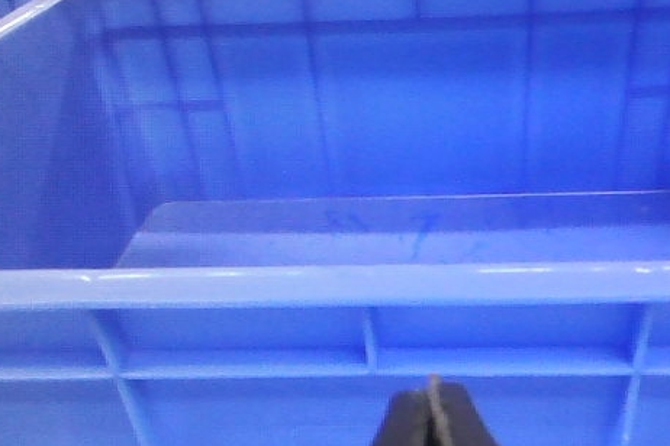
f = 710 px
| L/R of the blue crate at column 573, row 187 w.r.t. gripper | right |
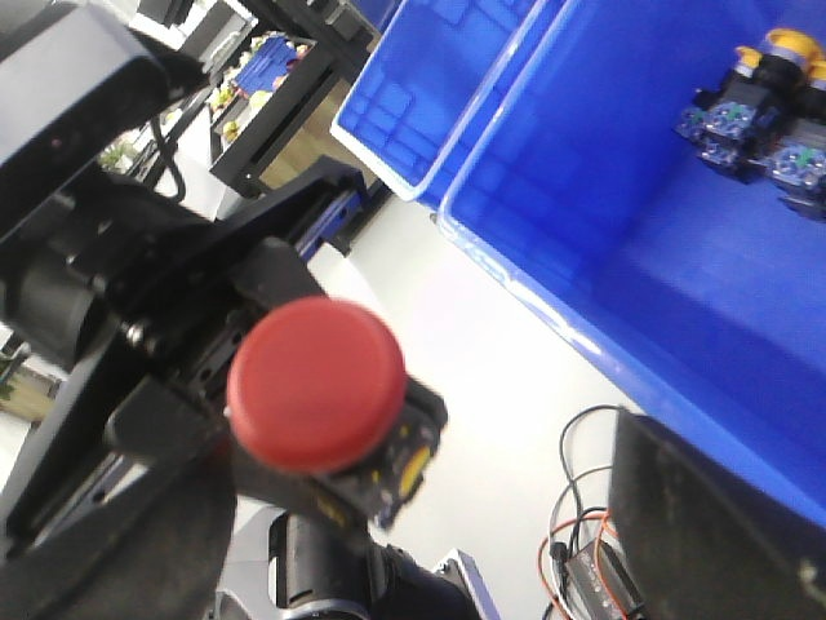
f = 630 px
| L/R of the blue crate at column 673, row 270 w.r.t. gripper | right |
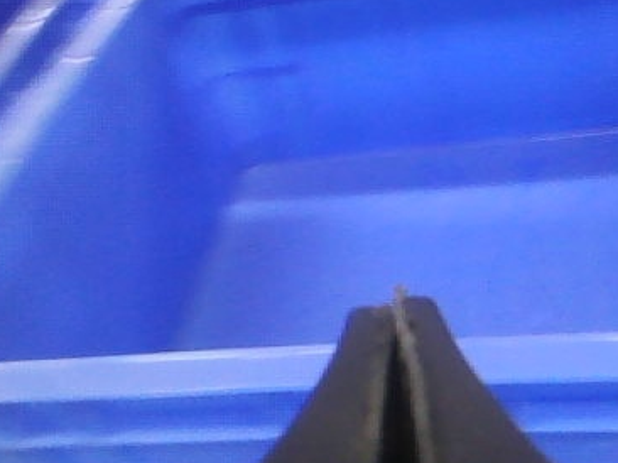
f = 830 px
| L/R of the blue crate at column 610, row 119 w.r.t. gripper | right |
